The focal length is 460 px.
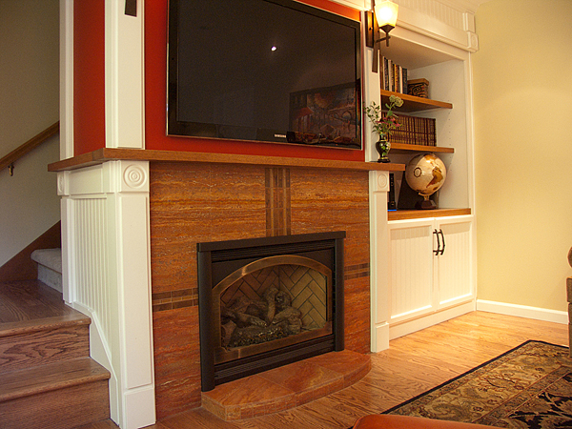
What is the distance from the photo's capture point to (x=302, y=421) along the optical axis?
199 centimetres

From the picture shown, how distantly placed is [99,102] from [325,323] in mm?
1692

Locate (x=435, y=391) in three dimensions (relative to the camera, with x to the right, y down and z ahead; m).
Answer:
(0.75, 0.89, 2.29)

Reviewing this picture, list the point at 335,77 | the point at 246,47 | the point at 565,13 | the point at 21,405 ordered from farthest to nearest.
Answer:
the point at 565,13 > the point at 335,77 > the point at 246,47 > the point at 21,405

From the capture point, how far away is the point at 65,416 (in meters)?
1.94

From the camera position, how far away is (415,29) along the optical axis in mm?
3332

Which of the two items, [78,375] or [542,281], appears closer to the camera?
[78,375]

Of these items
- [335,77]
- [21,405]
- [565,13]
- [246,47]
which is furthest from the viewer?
[565,13]

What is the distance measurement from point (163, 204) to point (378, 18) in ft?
6.07

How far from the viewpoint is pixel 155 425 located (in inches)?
77.9

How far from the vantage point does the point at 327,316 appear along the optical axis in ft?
8.80

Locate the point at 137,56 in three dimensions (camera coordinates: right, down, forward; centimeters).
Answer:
(-63, -67, 194)

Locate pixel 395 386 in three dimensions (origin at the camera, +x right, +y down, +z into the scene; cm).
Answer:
(57, 89, 237)

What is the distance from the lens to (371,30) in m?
2.92

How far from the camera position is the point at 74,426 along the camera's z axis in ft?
6.46

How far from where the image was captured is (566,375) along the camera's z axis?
2.47m

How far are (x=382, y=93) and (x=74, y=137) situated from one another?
205 cm

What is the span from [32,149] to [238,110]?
6.57 ft

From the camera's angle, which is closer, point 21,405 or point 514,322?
point 21,405

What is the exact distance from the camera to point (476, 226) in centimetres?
394

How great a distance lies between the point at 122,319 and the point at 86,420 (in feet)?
1.65

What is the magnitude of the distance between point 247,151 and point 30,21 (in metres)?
2.26
